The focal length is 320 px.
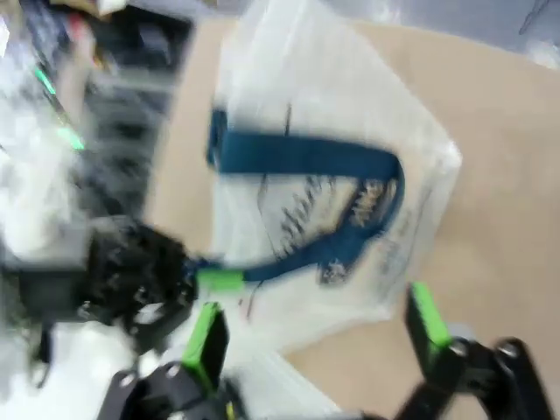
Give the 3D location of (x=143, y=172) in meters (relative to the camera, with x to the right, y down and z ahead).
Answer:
(-1.139, -0.363, 2.439)

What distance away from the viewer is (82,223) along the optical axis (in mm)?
185

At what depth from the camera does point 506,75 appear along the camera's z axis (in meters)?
0.293

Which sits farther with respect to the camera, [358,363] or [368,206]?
[358,363]

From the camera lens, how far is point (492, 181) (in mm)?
323

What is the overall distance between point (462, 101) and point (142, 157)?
8.231ft

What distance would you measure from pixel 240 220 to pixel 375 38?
36.1cm

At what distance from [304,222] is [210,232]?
443 mm

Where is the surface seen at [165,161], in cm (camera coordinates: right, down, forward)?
(-29.5, -14.2, 76.9)

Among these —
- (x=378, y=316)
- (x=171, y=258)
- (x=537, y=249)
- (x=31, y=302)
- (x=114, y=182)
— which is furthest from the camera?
(x=114, y=182)

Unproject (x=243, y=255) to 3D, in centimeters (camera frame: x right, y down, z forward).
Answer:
(-2.8, 3.0, 24.1)

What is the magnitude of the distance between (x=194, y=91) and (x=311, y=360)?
0.619 metres

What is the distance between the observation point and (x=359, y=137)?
0.846ft

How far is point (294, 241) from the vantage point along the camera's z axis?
0.260 m

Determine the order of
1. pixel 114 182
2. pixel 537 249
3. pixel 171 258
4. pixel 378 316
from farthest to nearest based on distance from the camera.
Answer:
1. pixel 114 182
2. pixel 378 316
3. pixel 537 249
4. pixel 171 258

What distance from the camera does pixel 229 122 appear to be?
0.635 ft

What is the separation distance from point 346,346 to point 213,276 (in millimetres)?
324

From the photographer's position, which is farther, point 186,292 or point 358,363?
point 358,363

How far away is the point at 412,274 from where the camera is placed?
1.310 feet

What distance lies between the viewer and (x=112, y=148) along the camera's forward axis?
2.262 metres

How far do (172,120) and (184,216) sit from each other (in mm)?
247

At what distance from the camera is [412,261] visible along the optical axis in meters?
0.394
